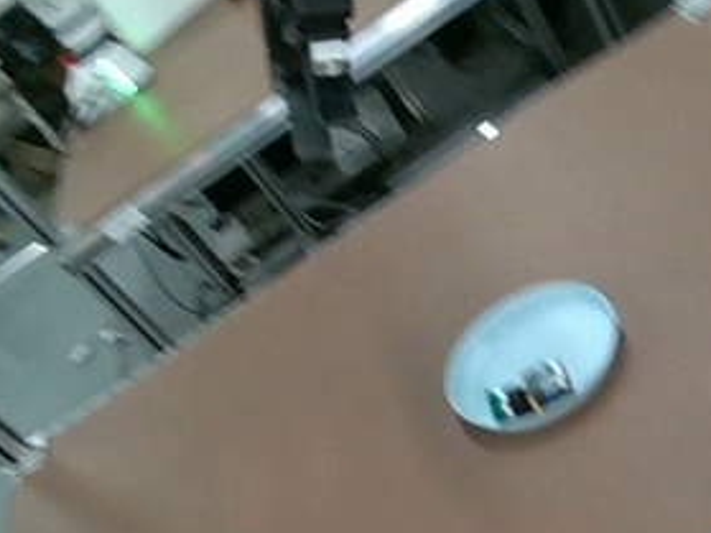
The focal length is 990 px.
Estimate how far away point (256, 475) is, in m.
1.096
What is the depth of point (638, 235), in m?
1.041
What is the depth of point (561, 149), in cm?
122.5
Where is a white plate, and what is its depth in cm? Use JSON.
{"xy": [556, 320], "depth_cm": 99.7}
